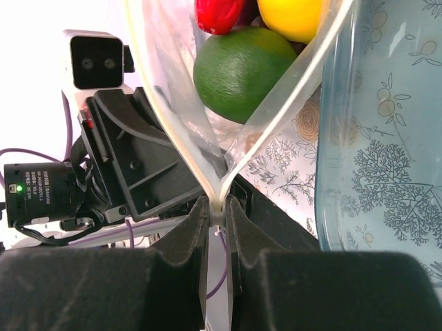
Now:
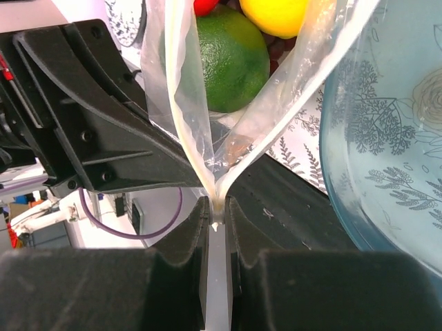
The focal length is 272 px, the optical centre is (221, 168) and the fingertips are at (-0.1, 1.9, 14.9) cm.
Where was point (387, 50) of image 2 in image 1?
[415, 135]
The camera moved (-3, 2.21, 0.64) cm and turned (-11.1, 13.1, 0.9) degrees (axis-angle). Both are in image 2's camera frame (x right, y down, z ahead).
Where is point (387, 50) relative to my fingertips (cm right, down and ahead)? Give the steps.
Same point in image 1: (415, 135)
Lens distortion: small
Corrected for the turn = (415, 135) rotated by (11.1, -13.1, -0.9) degrees = (338, 85)
Parallax in x = 338 - 387 = -49 px
Pixels from centre = 338 - 221 = 117 px
Depth = (focal length · move right - pixels from centre · move ahead) / parallax = (272 · (-3) - 117 · 0.64) / (-49) = (-816 - 74.88) / (-49) = -890.88 / (-49) = 18.2 cm
Right of the camera ≈ 11.3 cm
Down from the camera ≈ -8.0 cm
From the fingertips = (right, down, depth) - fingertips = (11.3, -8.0, 18.2) - (-0.1, 1.9, 14.9) = (11.4, -9.9, 3.3) cm
If I closed now, would that point be between the fingertips? no
